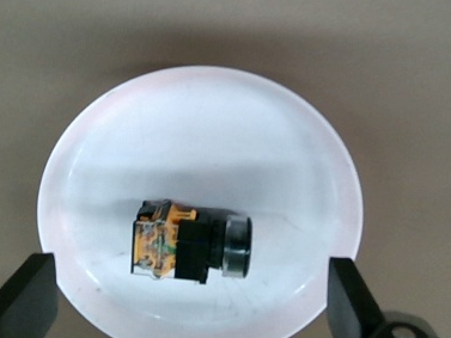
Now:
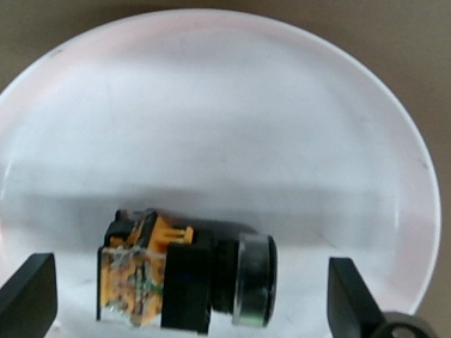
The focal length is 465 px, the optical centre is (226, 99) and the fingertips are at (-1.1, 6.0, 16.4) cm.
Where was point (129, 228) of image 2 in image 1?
[153, 210]
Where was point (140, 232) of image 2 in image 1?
[160, 212]
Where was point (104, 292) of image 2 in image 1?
[137, 252]
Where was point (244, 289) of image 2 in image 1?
[230, 252]
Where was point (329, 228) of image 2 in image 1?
[289, 212]
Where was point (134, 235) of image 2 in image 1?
[156, 215]
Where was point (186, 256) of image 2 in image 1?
[192, 229]
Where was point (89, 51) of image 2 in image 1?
[129, 93]
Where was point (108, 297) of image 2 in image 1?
[139, 256]
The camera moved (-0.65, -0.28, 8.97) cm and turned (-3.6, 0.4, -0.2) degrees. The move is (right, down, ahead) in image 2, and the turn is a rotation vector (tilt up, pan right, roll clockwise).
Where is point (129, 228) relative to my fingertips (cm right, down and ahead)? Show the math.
Same point in image 1: (153, 210)
Lens distortion: small
Corrected for the turn = (153, 210) rotated by (3.6, -0.4, 0.2) degrees = (150, 179)
Shift in y = 179 − 228 = -49 px
Pixels from centre = 179 − 99 = 80 px
Depth = (focal length × move down − pixels from centre × move ahead) / shift = (465 × (-0.28) − 80 × 8.97) / (-49) = (-130.2 − 717.6) / (-49) = -847.8 / (-49) = 17.3 cm
Right of the camera = (x − centre x) × depth / focal length = (129 − 226) × 17.3 / 465 = -3.6 cm
Down from the camera = (y − centre y) × depth / focal length = (228 − 99) × 17.3 / 465 = 4.8 cm
From the fingertips = (right, down, depth) − fingertips = (-3.6, 4.8, 17.3) − (-1.1, 6.0, 16.4) = (-2.5, -1.2, 0.9) cm
Between the fingers? maybe
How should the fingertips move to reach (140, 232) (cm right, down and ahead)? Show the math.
Same point in image 1: (160, 212)
Lens distortion: small
Corrected for the turn = (160, 212) rotated by (3.6, -0.4, 0.2) degrees = (157, 181)
Shift in y = 181 − 232 = -51 px
Pixels from centre = 181 − 99 = 82 px
Depth = (focal length × move down − pixels from centre × move ahead) / shift = (465 × (-0.28) − 82 × 8.97) / (-51) = (-130.2 − 735.54) / (-51) = -865.74 / (-51) = 17.0 cm
Right of the camera = (x − centre x) × depth / focal length = (140 − 226) × 17.0 / 465 = -3.1 cm
Down from the camera = (y − centre y) × depth / focal length = (232 − 99) × 17.0 / 465 = 4.9 cm
From the fingertips = (right, down, depth) − fingertips = (-3.1, 4.9, 17.0) − (-1.1, 6.0, 16.4) = (-2.0, -1.1, 0.6) cm
Between the fingers? maybe
